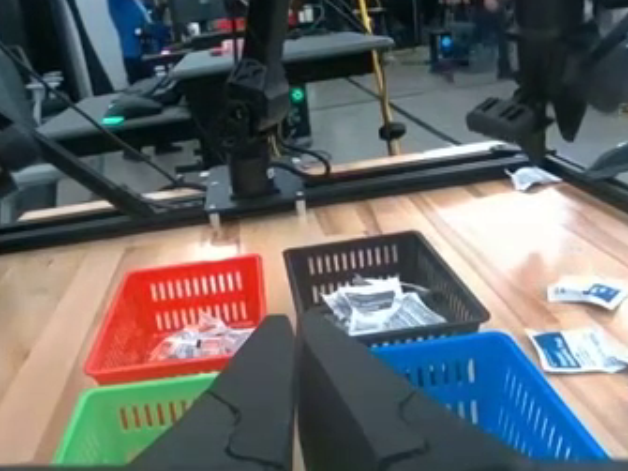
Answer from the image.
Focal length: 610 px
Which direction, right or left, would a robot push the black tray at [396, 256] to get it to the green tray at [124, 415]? left
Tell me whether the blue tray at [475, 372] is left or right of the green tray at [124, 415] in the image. right
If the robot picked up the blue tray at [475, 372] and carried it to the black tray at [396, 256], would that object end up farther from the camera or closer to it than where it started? farther
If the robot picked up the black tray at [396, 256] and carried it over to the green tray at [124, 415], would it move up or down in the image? down
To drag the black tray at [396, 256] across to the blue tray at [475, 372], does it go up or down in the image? down
